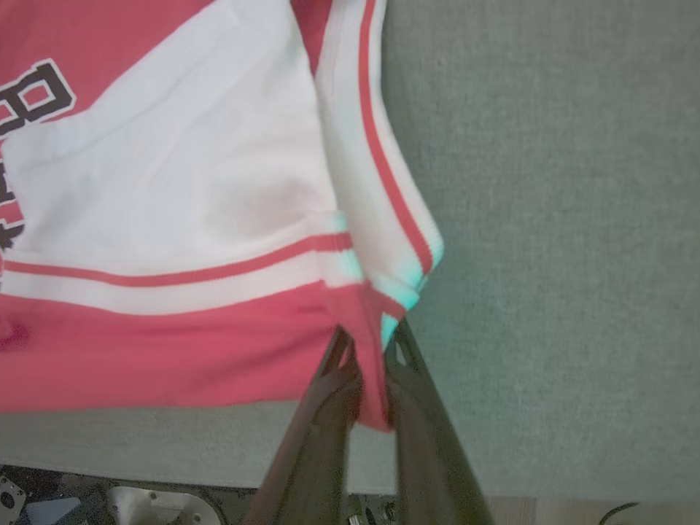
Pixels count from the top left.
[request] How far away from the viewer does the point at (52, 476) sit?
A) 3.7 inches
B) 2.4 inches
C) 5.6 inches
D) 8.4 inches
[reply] D
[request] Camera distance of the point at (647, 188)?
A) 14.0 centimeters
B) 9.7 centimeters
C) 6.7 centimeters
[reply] A
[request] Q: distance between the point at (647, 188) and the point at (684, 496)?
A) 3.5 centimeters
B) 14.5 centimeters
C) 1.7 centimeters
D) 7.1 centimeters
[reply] B
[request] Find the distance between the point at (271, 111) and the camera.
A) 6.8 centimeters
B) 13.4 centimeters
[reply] B
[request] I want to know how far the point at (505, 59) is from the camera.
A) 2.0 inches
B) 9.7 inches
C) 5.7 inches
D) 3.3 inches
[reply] C
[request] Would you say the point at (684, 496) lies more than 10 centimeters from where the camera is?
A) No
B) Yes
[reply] B
